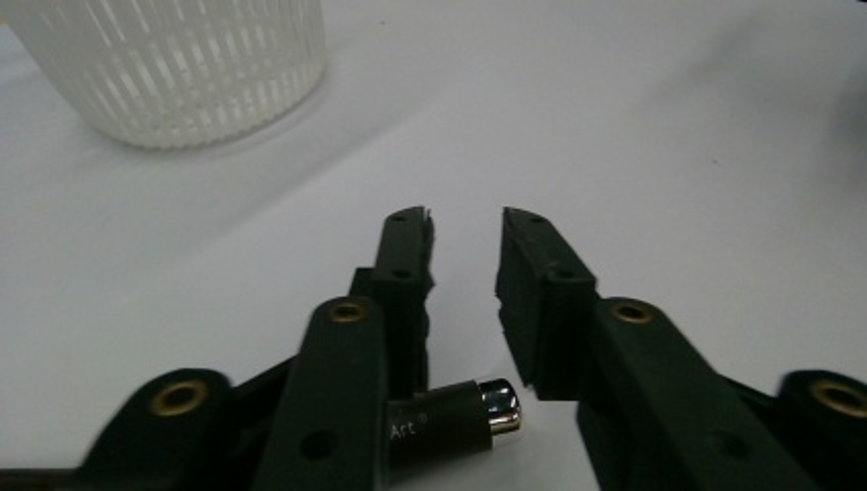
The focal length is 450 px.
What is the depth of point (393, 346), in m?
0.079
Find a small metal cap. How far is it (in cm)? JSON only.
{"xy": [502, 402], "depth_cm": 11.8}
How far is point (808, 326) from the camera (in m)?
0.161
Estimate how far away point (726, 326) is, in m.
0.159
